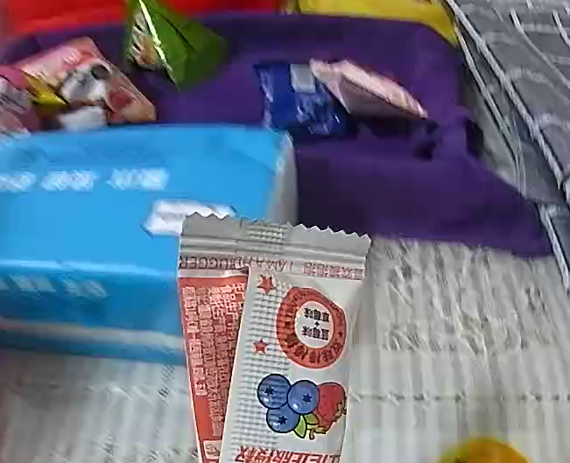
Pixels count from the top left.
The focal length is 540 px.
Quick one: depth of the tablecloth at (x=552, y=366)? Use inches. A rough figure will do. Number only. -> 8
Length of the straight line joining the spot at pixel (x=43, y=91) and the tablecloth at (x=552, y=366)? Use inches. A rough figure will do. Number only. -> 12
Camera distance of the spot at pixel (x=397, y=17)? Use inches. A rough figure will do. Number only. -> 16
How far is the spot at pixel (x=370, y=201) from me, looking through this camera? Use inches. A rough figure will do. Number only. -> 9
